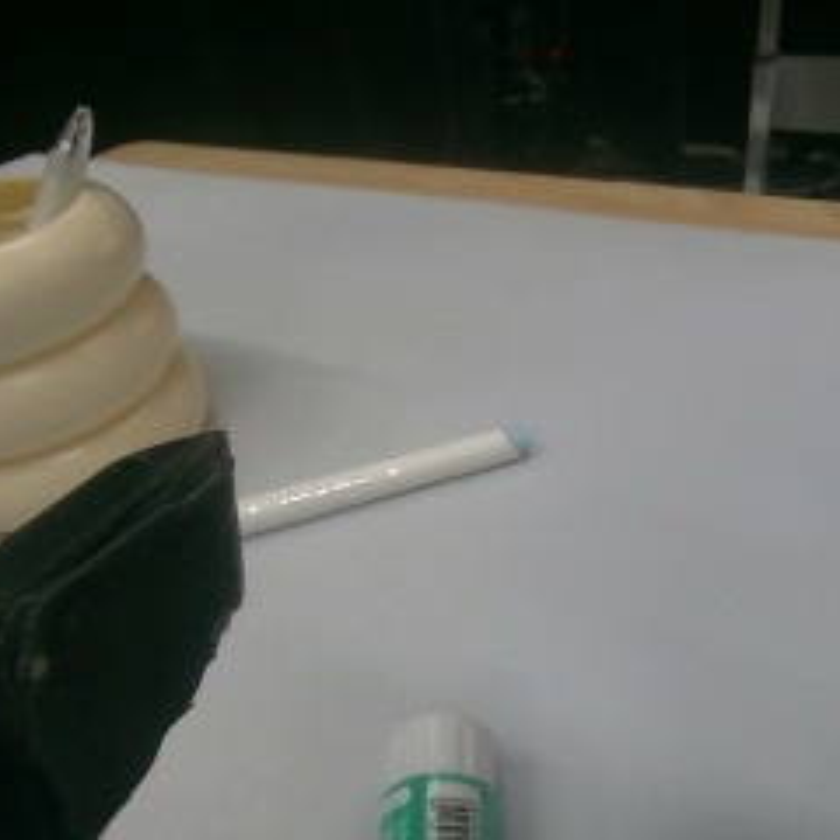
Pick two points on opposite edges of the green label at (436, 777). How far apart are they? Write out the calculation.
Physical size ≈ 2.4 cm
Edges: (386, 777), (498, 777)
Size in pixels = 498 - 386 = 112 px
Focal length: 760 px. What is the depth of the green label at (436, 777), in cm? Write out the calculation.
Depth = focal length * physical size / size in pixels = 760 * 2.4 / 112 = 16.3 cm
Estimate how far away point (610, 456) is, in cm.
27.2
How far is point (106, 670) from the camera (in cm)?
6.5
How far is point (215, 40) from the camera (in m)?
1.362
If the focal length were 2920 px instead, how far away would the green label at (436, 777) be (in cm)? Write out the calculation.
Depth = focal length * physical size / size in pixels = 2920 * 2.4 / 112 = 62.6 cm
